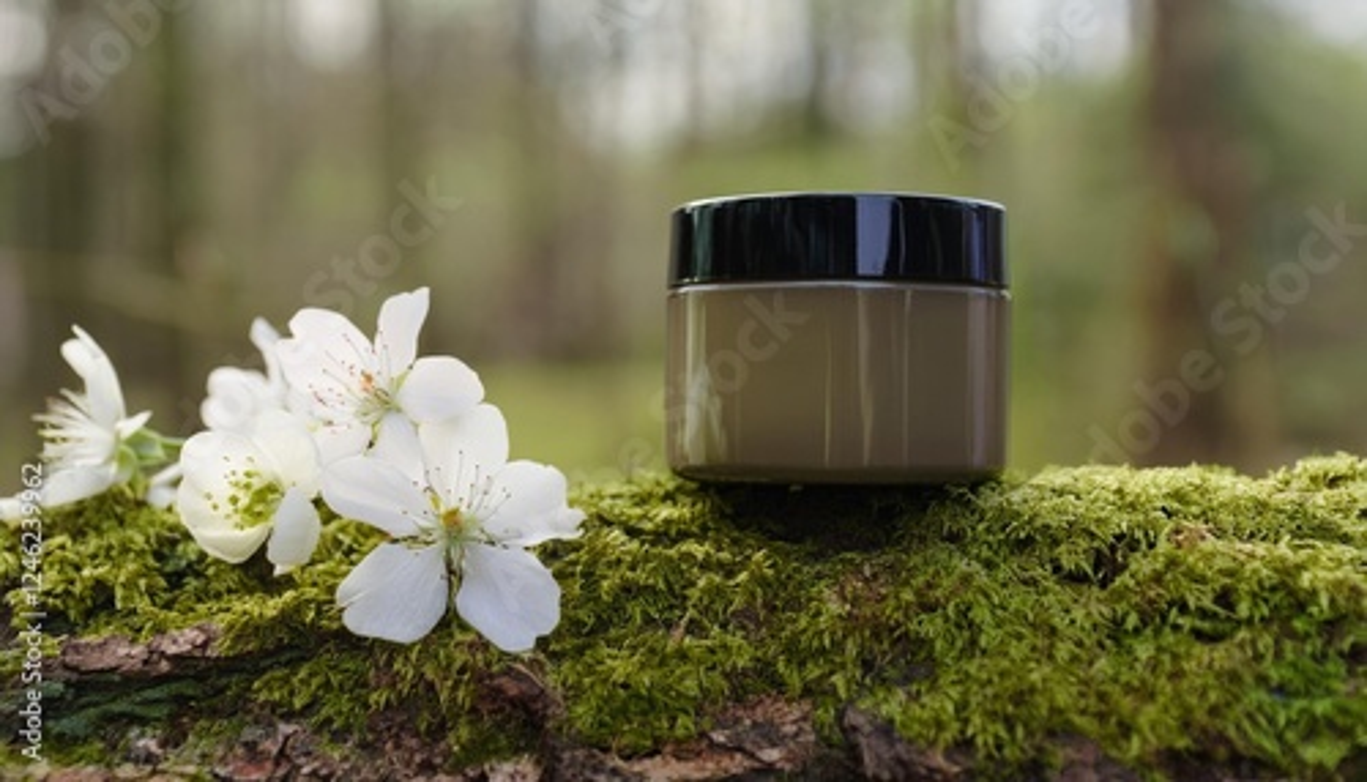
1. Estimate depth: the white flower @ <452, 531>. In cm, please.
36.1
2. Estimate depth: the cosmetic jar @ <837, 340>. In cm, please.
37.4
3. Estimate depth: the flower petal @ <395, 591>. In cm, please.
35.4
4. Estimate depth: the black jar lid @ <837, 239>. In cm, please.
37.3
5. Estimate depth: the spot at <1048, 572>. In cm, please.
36.4
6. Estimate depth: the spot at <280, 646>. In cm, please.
36.2
